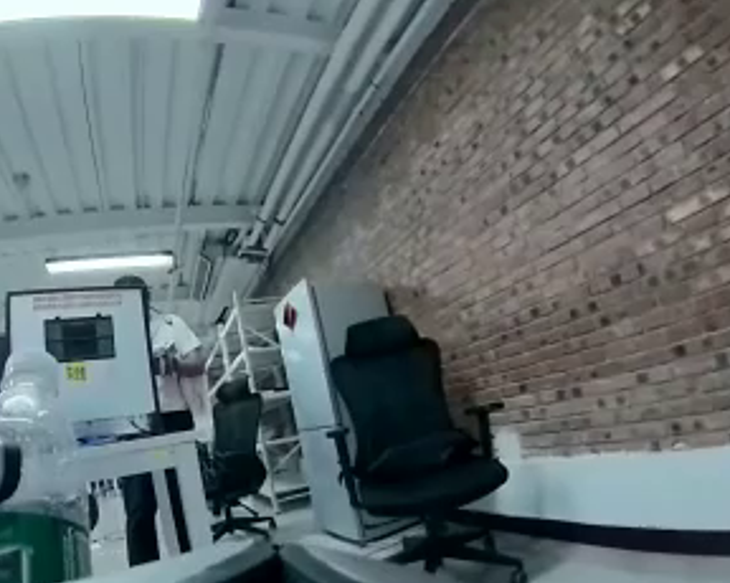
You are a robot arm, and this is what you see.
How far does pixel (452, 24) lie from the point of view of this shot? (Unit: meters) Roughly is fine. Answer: About 1.85 meters from the camera.
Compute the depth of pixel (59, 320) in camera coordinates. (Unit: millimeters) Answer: Somewhere near 859 millimeters.
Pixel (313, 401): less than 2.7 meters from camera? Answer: Yes
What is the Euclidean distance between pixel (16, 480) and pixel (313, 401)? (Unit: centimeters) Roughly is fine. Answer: I'd say 210 centimeters.
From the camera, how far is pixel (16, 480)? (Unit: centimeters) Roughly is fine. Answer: 9 centimeters.
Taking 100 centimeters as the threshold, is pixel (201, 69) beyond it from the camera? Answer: Yes
